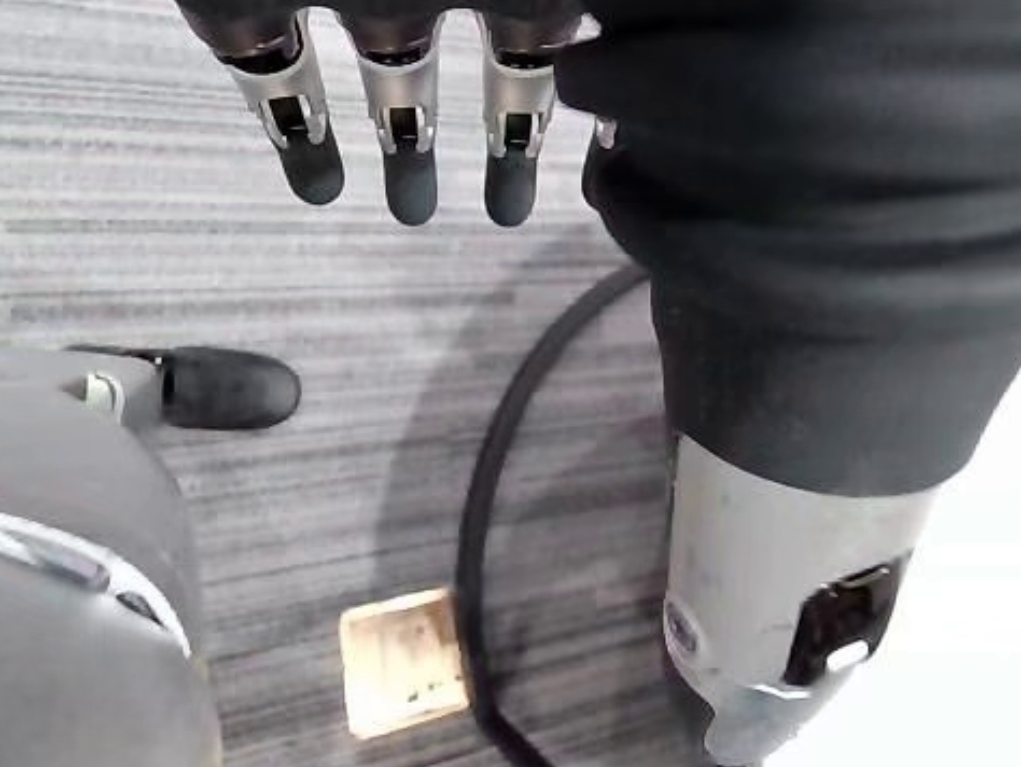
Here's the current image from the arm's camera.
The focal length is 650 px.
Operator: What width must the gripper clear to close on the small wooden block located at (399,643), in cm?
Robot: 10.4
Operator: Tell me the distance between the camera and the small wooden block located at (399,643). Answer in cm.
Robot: 59.0
